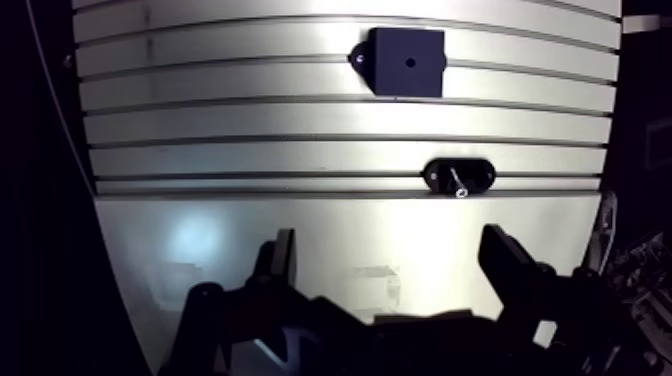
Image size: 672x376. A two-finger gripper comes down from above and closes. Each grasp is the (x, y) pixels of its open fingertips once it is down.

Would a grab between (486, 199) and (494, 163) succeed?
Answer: No

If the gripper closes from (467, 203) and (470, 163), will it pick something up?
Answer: Yes

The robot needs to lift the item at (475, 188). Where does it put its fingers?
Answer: [[461, 198], [467, 168]]

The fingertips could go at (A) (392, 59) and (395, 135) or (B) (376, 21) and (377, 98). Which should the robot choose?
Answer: B

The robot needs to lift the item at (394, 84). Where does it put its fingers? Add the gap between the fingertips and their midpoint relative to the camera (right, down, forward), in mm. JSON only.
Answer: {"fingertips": [[401, 22], [401, 99]], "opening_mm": 89, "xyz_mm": [90, -147, 408]}

